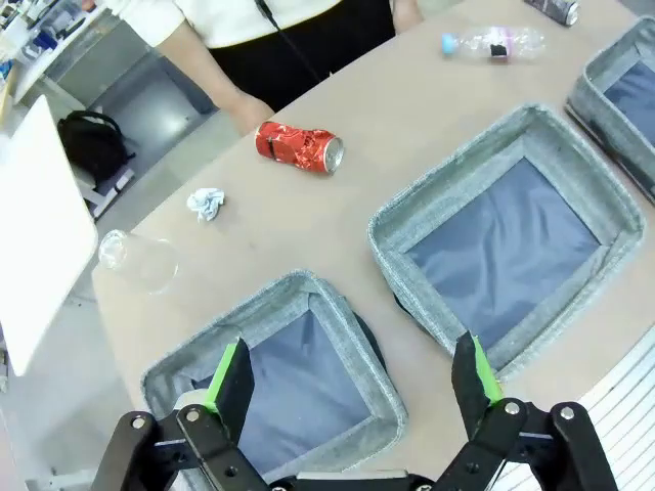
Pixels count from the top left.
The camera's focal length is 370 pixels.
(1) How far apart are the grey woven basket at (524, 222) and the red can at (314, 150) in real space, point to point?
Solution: 29.1 centimetres
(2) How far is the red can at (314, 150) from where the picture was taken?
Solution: 48.8 centimetres
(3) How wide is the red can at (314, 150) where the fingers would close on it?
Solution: 5.3 centimetres
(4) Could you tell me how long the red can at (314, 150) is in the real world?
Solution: 12.9 centimetres
